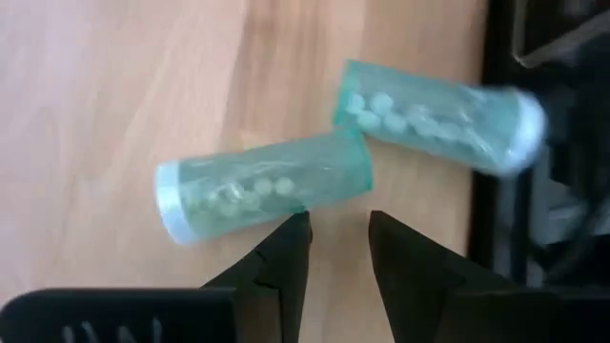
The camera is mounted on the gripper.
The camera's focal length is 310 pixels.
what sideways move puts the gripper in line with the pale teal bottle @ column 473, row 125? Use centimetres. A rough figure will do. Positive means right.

+4

